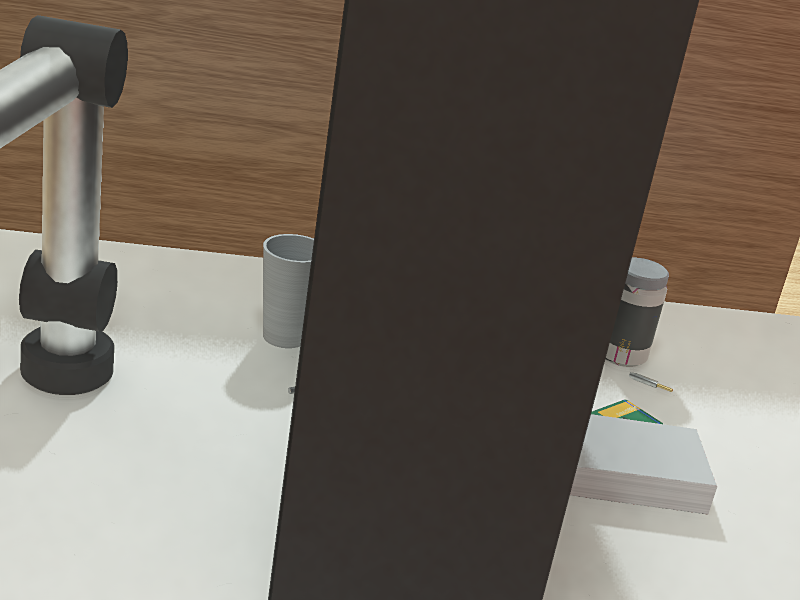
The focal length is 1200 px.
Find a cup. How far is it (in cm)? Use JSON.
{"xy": [285, 288], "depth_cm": 124.6}
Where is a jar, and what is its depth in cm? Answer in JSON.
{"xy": [638, 313], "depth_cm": 132.6}
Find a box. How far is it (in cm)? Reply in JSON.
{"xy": [644, 465], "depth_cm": 112.5}
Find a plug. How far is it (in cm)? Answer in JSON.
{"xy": [648, 381], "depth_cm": 132.9}
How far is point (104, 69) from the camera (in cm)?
100.4
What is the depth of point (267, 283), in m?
1.257
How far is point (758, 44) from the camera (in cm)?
165.4
